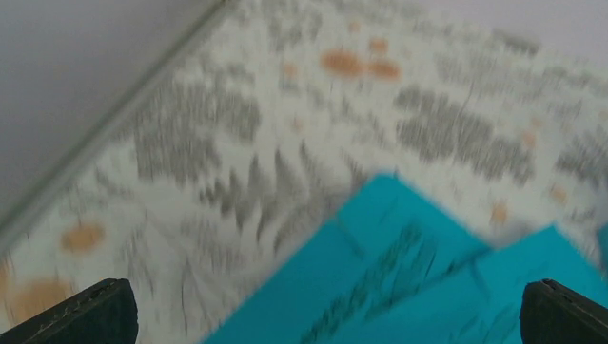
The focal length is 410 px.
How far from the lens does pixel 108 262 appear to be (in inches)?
9.15

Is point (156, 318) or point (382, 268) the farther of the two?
point (382, 268)

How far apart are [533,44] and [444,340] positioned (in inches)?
15.00

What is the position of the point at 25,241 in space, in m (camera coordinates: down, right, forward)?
(0.038, -0.153, 0.233)

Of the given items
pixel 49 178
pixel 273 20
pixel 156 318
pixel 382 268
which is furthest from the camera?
pixel 273 20

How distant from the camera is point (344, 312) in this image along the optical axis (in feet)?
0.74

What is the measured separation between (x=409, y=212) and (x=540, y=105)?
0.21 m

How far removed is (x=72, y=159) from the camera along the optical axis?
0.28m

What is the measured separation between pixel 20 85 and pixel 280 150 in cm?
17.1

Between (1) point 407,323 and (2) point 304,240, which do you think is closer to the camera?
(1) point 407,323

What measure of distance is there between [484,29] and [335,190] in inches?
12.14

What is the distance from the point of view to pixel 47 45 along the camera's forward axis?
0.902 feet

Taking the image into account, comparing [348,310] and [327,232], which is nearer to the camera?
[348,310]

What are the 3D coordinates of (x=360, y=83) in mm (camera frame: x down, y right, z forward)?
(-79, 50, 362)

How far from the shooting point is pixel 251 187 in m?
0.28

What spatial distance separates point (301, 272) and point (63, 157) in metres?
0.18

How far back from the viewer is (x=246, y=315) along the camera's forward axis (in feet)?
0.73

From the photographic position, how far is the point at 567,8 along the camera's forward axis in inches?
16.37

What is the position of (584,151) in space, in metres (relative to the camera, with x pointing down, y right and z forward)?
(-0.018, 0.249, 0.351)

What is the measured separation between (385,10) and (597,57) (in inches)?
9.64

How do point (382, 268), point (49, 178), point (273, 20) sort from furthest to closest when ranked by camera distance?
point (273, 20)
point (49, 178)
point (382, 268)

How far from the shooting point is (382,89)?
1.188ft

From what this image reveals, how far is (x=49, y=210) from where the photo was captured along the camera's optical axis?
24.7 centimetres
